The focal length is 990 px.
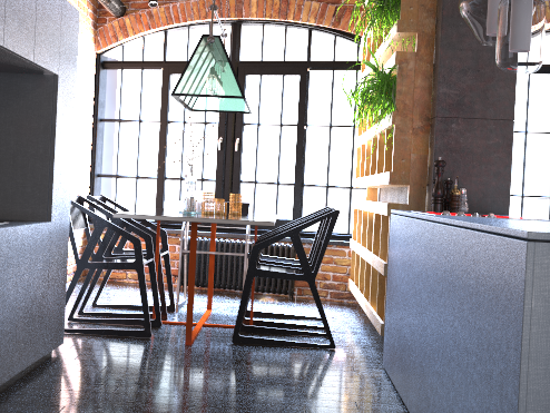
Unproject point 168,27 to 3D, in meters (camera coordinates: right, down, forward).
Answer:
(-0.97, -1.64, 8.96)

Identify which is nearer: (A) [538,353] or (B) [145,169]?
(A) [538,353]

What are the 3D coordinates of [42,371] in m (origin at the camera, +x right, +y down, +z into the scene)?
(-1.10, 0.78, 4.62)

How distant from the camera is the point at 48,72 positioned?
470cm

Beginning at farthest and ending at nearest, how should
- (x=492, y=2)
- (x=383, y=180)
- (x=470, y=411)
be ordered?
(x=383, y=180) → (x=492, y=2) → (x=470, y=411)

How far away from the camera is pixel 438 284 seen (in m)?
3.57

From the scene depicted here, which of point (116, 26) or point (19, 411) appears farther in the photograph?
point (116, 26)

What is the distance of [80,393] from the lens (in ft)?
13.7

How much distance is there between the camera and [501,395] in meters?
2.49

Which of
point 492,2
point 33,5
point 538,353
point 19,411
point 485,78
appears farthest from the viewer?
point 485,78

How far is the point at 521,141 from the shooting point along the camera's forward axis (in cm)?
4480

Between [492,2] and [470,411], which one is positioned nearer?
[470,411]

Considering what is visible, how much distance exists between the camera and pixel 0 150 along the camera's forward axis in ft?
15.7

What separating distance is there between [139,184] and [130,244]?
120 feet

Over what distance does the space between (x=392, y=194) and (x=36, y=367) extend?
3.30 m

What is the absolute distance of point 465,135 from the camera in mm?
5256

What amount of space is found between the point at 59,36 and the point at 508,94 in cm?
234

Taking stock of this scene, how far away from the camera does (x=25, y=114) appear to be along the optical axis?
15.7ft

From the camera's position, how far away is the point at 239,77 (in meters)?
8.82

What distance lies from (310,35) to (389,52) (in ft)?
8.29

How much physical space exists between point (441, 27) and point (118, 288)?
4231 mm

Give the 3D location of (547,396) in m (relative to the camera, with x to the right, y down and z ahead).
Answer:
(0.63, 0.44, 2.32)

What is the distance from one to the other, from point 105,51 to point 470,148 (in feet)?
16.0
